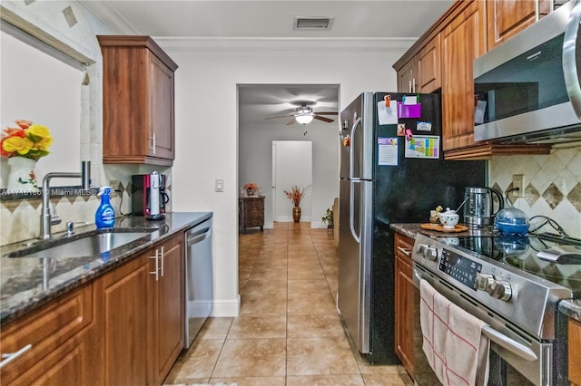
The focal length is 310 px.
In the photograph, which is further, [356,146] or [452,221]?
[356,146]

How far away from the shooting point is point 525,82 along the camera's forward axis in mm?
1227

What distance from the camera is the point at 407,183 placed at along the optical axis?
6.72ft

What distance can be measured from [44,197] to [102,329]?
0.85m

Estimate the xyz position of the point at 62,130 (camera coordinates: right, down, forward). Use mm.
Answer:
(-1439, -392, 1981)

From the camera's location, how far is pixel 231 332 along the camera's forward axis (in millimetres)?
2512

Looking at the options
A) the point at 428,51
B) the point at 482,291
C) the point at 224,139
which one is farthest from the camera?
the point at 224,139

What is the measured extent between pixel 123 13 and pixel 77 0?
317mm

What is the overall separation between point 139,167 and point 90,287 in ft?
6.18

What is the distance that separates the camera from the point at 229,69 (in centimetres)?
282

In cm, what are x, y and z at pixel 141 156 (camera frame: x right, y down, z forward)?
(-107, -26, 225)

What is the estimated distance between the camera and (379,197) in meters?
2.03

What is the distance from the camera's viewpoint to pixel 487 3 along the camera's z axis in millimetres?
1565

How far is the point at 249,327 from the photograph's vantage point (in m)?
2.58

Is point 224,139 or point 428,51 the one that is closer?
point 428,51

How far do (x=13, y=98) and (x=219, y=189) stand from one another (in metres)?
1.53

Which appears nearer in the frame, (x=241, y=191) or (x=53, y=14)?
(x=53, y=14)

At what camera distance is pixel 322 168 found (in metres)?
7.84

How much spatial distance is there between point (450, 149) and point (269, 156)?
6148 mm

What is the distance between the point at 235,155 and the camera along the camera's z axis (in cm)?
284

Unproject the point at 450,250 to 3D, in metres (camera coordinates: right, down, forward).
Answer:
(0.68, 0.24, 1.33)

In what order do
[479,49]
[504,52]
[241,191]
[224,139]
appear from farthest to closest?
[241,191], [224,139], [479,49], [504,52]

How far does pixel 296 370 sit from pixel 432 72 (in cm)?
216
